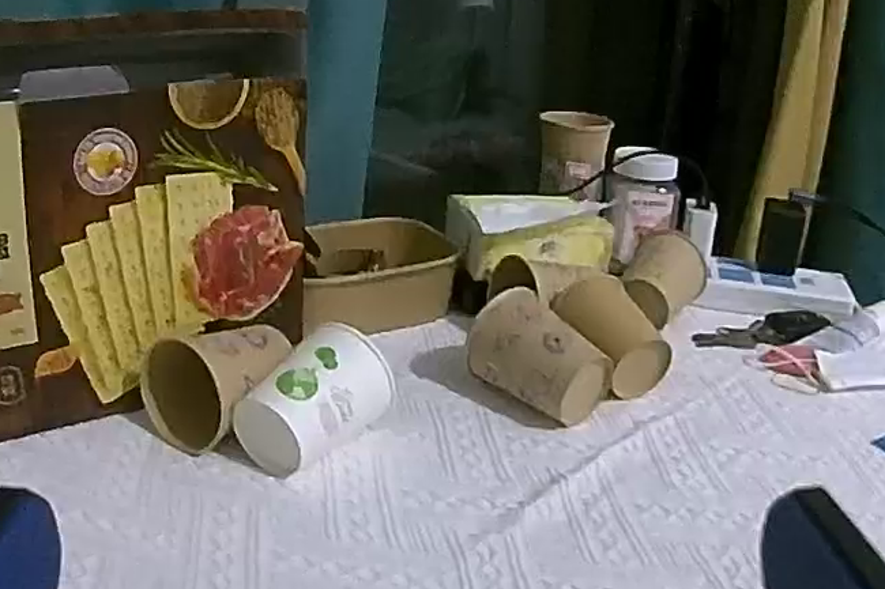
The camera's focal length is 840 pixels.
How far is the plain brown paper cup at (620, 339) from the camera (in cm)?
63.0
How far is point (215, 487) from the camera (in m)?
0.473
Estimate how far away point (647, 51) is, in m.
1.328
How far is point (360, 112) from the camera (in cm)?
70.5
